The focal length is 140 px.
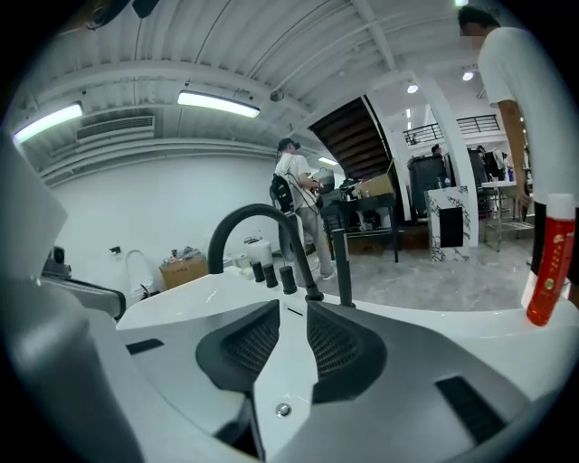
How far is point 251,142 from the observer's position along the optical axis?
3.991m

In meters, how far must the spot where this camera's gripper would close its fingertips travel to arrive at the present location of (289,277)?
0.455

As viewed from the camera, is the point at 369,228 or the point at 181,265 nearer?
the point at 181,265

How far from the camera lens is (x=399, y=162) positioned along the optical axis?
2.249 meters

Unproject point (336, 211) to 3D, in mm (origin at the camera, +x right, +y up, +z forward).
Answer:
(885, 370, 2528)

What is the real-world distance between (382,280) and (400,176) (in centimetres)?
218.0

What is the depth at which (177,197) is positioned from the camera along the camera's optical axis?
9.013 feet

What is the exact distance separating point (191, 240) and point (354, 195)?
420.1cm

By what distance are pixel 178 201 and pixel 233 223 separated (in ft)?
12.048

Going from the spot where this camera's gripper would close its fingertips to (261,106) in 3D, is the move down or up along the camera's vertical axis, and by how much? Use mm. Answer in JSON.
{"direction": "up", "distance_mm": 3050}

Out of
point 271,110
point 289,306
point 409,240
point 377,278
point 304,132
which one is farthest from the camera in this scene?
point 304,132

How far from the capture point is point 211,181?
332.5cm

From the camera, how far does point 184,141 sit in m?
2.343

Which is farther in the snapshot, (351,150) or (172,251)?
(351,150)

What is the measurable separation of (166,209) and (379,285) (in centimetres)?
441.2

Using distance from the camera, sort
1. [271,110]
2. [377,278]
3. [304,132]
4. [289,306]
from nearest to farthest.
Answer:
[289,306], [377,278], [271,110], [304,132]

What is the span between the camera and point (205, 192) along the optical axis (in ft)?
10.592

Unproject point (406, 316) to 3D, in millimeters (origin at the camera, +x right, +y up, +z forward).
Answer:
(374, -276, 319)

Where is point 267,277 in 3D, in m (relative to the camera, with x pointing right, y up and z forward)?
(-0.112, -0.224, 0.632)

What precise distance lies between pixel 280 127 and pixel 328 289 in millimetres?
4364

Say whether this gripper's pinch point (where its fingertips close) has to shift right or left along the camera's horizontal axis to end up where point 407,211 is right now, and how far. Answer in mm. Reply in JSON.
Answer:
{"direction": "right", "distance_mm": 2460}

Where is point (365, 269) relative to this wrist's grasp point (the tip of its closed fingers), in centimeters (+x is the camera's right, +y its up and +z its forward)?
(128.0, -59.9, 199.8)

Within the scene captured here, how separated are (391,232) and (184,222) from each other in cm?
442.0

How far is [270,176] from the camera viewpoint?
472.5cm

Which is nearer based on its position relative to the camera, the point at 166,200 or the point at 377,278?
the point at 377,278

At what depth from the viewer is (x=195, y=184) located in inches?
120.14

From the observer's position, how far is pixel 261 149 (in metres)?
3.806
